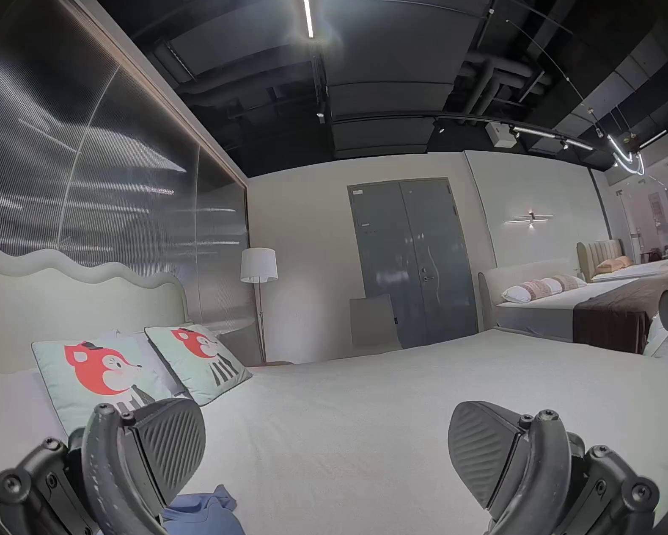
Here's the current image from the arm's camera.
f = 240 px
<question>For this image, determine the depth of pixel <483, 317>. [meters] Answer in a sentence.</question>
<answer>I'd estimate 2.75 metres.</answer>
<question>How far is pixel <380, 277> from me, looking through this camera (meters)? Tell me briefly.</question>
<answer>2.92 metres from the camera.</answer>
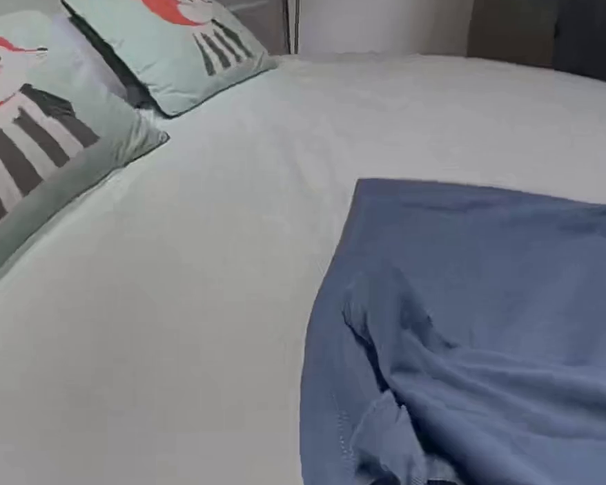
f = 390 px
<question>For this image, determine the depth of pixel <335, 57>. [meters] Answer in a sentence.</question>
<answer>I'd estimate 1.06 metres.</answer>
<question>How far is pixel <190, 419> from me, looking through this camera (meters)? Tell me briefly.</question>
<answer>0.19 metres from the camera.</answer>
